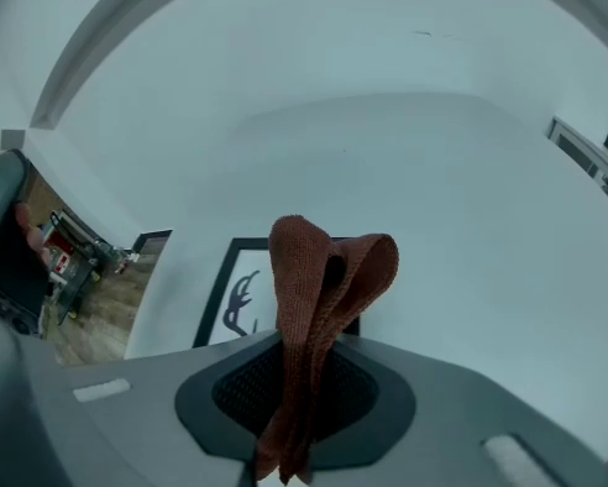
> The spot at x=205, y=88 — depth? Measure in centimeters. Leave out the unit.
57.2
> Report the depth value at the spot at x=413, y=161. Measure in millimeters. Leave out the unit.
257
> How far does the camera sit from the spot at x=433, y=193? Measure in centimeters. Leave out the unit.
21.0
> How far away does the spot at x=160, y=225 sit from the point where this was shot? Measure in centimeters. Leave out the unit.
133.6
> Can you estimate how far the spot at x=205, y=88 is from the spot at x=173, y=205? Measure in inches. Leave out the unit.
33.5
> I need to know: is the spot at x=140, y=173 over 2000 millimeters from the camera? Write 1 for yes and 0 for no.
0
